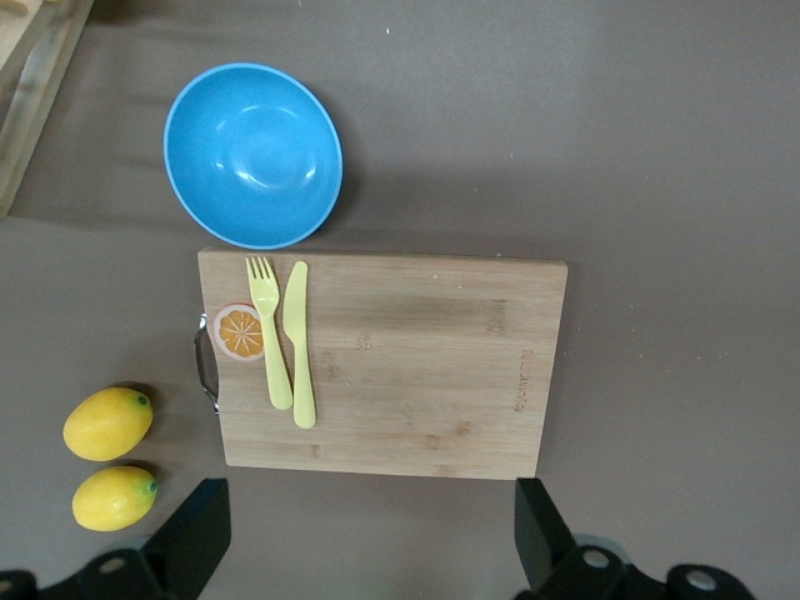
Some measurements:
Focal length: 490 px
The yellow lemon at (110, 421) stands 57 millimetres high.
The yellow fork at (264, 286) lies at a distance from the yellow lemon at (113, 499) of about 281 millimetres.
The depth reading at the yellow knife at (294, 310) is 443 millimetres.
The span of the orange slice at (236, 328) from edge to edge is 46 millimetres.
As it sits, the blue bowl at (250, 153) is 51 millimetres tall.
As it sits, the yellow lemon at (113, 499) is 57 millimetres tall.
